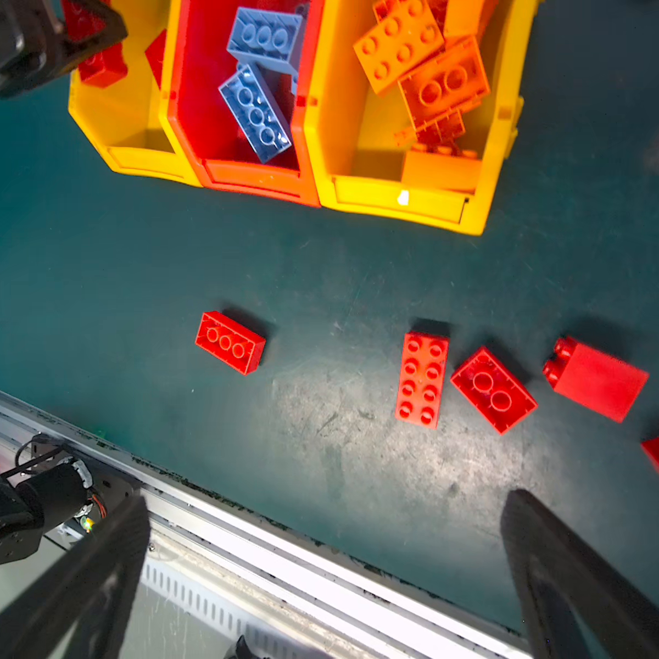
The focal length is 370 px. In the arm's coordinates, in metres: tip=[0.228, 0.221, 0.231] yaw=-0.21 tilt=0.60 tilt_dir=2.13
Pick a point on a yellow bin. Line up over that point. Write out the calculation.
Yellow bin: at (355, 119)
Spot straight below the gripper: (422, 365)
Offset right in the picture: about -0.052 m
Offset up in the picture: about 0.175 m
Picture right, in the arm's axes = (cos(yaw), sin(yaw)) = (cos(-0.21), sin(-0.21)) = (0.978, -0.208)
Picture up, in the arm's axes = (-sin(yaw), cos(yaw)) = (0.208, 0.978)
Move = offset right * picture right + offset up * picture up = -0.052 * (0.978, -0.208) + 0.175 * (0.208, 0.978) = (-0.014, 0.182) m
Target = tip + move = (0.228, 0.221) + (-0.014, 0.182) = (0.214, 0.403) m
Distance to move = sqrt((-0.014)^2 + 0.182^2) = 0.183 m
Lined up already (within 0.02 m)? 0.183 >= 0.02, so no
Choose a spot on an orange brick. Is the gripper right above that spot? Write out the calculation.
Orange brick: at (443, 168)
Spot straight below the gripper: (422, 365)
Offset right in the picture: about 0.015 m
Offset up in the picture: about 0.125 m
Picture right, in the arm's axes = (cos(yaw), sin(yaw)) = (cos(-0.21), sin(-0.21)) = (0.978, -0.208)
Picture up, in the arm's axes = (-sin(yaw), cos(yaw)) = (0.208, 0.978)
Move = offset right * picture right + offset up * picture up = 0.015 * (0.978, -0.208) + 0.125 * (0.208, 0.978) = (0.041, 0.119) m
Target = tip + move = (0.228, 0.221) + (0.041, 0.119) = (0.269, 0.340) m
Distance to move = sqrt(0.041^2 + 0.119^2) = 0.126 m
Lined up (within 0.02 m)? 0.126 >= 0.02, so no
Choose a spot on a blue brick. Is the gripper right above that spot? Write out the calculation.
Blue brick: at (245, 92)
Spot straight below the gripper: (422, 365)
Offset right in the picture: about -0.137 m
Offset up in the picture: about 0.202 m
Picture right, in the arm's axes = (cos(yaw), sin(yaw)) = (cos(-0.21), sin(-0.21)) = (0.978, -0.208)
Picture up, in the arm's axes = (-sin(yaw), cos(yaw)) = (0.208, 0.978)
Move = offset right * picture right + offset up * picture up = -0.137 * (0.978, -0.208) + 0.202 * (0.208, 0.978) = (-0.092, 0.226) m
Target = tip + move = (0.228, 0.221) + (-0.092, 0.226) = (0.136, 0.447) m
Distance to move = sqrt((-0.092)^2 + 0.226^2) = 0.244 m
Lined up (within 0.02 m)? 0.244 >= 0.02, so no
